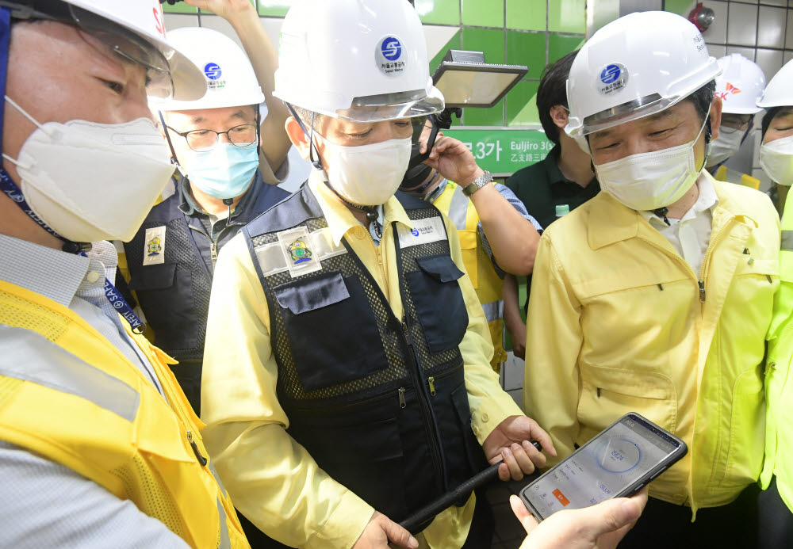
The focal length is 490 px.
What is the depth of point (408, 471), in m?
0.616
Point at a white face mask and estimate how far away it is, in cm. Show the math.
Position in the image: (651, 176)
Edge pixels: (603, 189), (706, 151)
Apparent span = √((706 - 603)² + (189 - 151)²) = 110 px
Actual span ≈ 14.5 cm
Depth = focal length · actual span / apparent span = 490 · 14.5 / 110 = 64.6 cm
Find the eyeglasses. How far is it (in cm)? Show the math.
Position in the image: (213, 136)
Edge pixels: (166, 127), (255, 135)
Apparent span = √((255 - 166)² + (135 - 127)²) = 89 px
Actual span ≈ 15.4 cm
Depth = focal length · actual span / apparent span = 490 · 15.4 / 89 = 84.8 cm
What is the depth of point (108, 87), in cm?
41.0
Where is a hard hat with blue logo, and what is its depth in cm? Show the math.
Position in the image: (636, 70)
Edge pixels: (569, 106), (701, 36)
Apparent span = √((701 - 569)² + (106 - 36)²) = 149 px
Actual span ≈ 19.3 cm
Depth = focal length · actual span / apparent span = 490 · 19.3 / 149 = 63.5 cm
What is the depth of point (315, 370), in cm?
58.3
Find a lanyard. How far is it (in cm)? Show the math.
Position in the image: (121, 305)
Edge pixels: (81, 252), (142, 333)
Apparent span = √((142 - 81)² + (333 - 252)²) = 101 px
Actual span ≈ 10.0 cm
Depth = focal length · actual span / apparent span = 490 · 10.0 / 101 = 48.5 cm
